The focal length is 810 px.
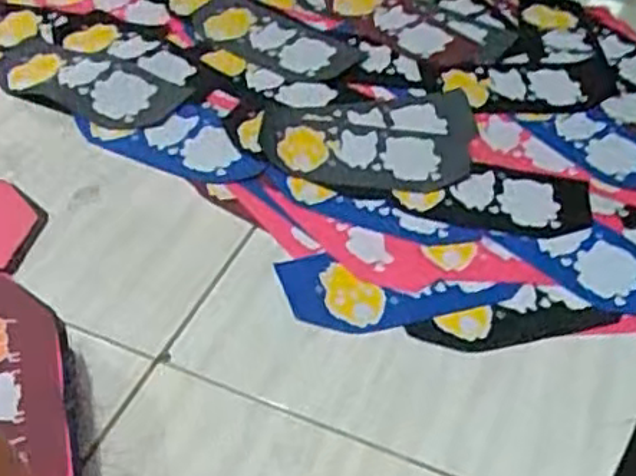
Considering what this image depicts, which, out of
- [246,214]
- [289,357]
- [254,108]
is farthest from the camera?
[254,108]

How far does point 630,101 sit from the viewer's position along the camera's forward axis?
93.0 cm

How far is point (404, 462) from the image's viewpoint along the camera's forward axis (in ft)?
1.975

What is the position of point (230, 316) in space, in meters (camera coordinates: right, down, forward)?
(-0.074, 0.067, 0.691)

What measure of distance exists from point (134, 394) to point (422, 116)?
44.4 centimetres

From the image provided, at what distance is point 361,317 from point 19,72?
1.645 ft

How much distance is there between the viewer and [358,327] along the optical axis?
0.696m

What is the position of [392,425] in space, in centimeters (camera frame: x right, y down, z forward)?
(5.8, 14.6, 62.3)

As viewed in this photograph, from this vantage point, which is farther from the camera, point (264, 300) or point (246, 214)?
point (246, 214)

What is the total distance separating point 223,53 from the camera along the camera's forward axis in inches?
37.81

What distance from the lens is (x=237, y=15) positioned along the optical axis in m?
1.014

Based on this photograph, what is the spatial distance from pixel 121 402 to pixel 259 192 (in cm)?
26.1

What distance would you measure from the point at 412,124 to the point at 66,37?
421 millimetres

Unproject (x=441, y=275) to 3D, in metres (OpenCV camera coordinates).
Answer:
(0.113, 0.035, 0.734)

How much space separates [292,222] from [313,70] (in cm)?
25.9

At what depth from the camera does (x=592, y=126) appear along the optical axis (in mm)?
896

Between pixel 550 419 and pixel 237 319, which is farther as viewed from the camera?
pixel 237 319

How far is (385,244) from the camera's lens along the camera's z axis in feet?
2.514

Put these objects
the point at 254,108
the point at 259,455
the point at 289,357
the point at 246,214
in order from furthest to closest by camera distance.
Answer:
1. the point at 254,108
2. the point at 246,214
3. the point at 289,357
4. the point at 259,455

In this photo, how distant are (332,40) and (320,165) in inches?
9.52

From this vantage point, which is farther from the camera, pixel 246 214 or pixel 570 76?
pixel 570 76

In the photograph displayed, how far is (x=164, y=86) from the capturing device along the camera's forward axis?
92.2 cm

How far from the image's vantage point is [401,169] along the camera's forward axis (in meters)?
0.824
